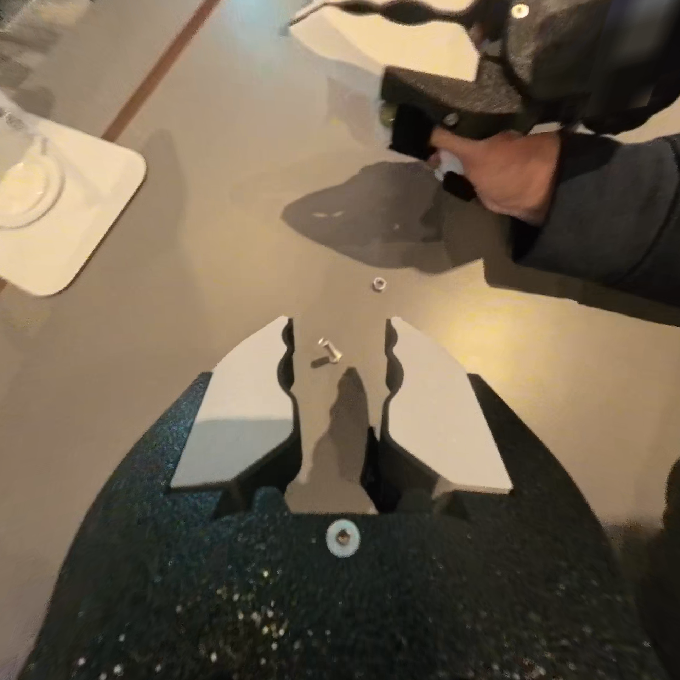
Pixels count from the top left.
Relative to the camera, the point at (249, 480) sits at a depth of 0.064 m.
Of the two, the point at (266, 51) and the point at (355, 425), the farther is the point at (266, 51).
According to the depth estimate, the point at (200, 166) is 0.283 m from the camera.
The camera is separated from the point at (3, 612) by 0.203 m.
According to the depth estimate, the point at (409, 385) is 0.088 m from the camera.
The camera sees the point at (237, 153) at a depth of 0.282 m.
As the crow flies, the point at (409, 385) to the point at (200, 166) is 0.314 m.
